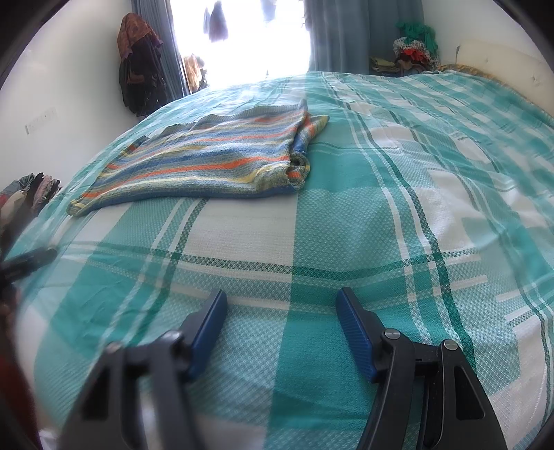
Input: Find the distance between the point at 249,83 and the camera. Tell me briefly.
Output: Depth: 89.9 centimeters.
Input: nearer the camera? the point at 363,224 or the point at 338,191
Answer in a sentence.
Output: The closer one is the point at 363,224.
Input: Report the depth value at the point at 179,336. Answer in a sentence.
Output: Its depth is about 6.7 centimeters.
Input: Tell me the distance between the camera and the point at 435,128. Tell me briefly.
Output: Around 29.0 centimeters.
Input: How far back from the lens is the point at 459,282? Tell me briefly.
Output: Roughly 8.2 centimeters.
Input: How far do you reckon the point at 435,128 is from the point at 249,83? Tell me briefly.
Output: About 97.3 centimeters apart.
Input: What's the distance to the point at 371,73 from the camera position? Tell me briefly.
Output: Approximately 146.2 centimeters.
